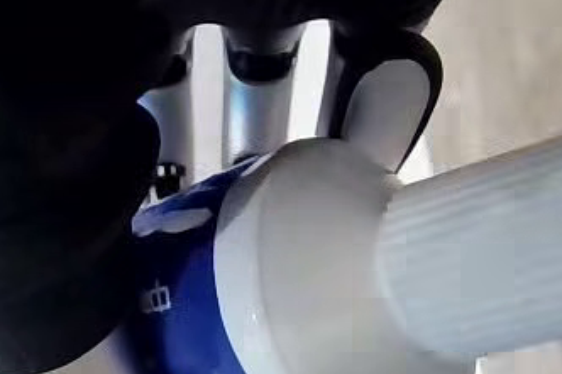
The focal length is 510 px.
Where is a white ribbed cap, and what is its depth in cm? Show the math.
Pixel: (554, 241)
Endpoints: (514, 152), (553, 339)
Size in the image = sqrt((553 - 514)**2 + (339 - 152)**2) = 191 px
Real size ~ 2.5 cm
Depth = focal length * real size / size in the image = 510 * 2.5 / 191 = 6.7 cm
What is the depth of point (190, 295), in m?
0.081
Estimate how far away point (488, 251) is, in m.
0.066
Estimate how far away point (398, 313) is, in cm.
7.4
